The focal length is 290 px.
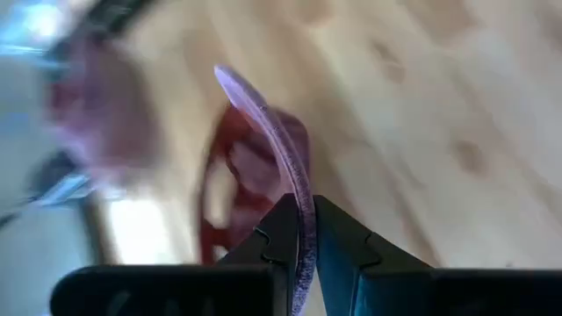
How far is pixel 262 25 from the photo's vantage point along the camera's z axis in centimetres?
35.5

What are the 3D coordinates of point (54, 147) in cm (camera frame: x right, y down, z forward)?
(-40.2, -2.3, 49.3)

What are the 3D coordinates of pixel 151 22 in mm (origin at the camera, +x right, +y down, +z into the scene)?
(-207, -218, 443)

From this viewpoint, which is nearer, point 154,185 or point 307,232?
point 307,232

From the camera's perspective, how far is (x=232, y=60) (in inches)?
14.57

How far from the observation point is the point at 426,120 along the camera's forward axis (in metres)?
0.268

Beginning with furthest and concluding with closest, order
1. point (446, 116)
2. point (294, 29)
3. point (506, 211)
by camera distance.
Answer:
point (294, 29) > point (446, 116) > point (506, 211)

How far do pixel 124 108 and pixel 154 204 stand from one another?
0.454 feet

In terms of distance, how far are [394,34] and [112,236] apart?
18.45 inches

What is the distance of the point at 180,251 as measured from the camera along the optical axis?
0.376 m

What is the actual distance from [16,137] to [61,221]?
216mm

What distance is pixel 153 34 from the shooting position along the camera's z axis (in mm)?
439

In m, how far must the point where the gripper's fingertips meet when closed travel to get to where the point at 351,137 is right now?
0.201

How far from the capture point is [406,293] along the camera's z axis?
4.3cm

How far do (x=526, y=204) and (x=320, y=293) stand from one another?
7.91 inches

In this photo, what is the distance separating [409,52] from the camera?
11.00 inches

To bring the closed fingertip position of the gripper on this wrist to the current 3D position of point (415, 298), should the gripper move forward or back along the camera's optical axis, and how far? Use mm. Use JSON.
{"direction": "back", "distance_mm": 69}

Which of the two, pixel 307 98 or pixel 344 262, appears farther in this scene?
pixel 307 98

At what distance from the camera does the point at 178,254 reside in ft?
1.234

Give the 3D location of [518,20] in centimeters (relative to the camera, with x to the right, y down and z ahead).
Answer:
(20.4, -12.2, 24.4)

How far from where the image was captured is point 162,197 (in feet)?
1.311

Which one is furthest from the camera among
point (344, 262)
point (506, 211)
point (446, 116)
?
point (446, 116)

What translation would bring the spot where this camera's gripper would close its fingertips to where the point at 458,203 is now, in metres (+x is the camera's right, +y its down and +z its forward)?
(0.146, 0.018, 0.140)

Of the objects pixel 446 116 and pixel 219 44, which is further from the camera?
pixel 219 44

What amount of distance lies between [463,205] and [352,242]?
230mm

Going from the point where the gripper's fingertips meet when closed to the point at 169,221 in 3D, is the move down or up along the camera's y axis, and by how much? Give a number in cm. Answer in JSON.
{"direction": "down", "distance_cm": 6.4}

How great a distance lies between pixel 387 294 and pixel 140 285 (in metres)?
0.039
